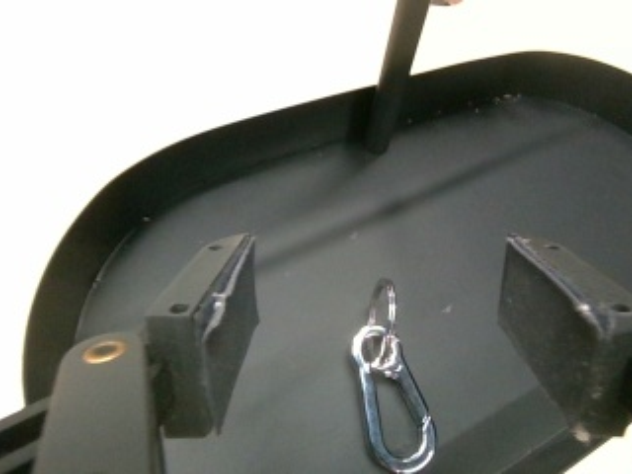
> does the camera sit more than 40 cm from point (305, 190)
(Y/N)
N.
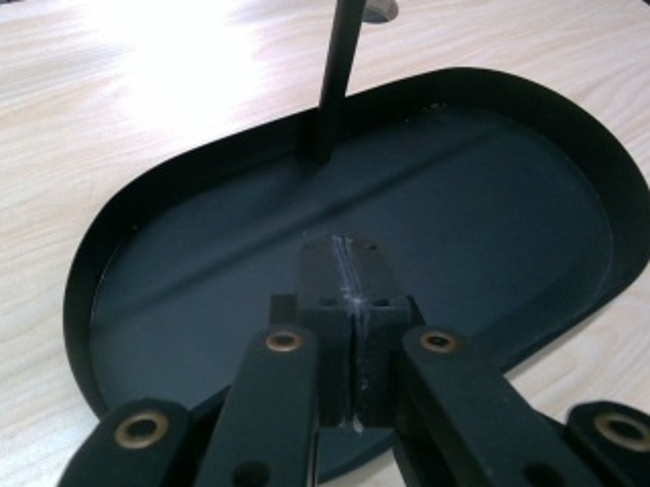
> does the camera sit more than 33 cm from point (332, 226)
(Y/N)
N.
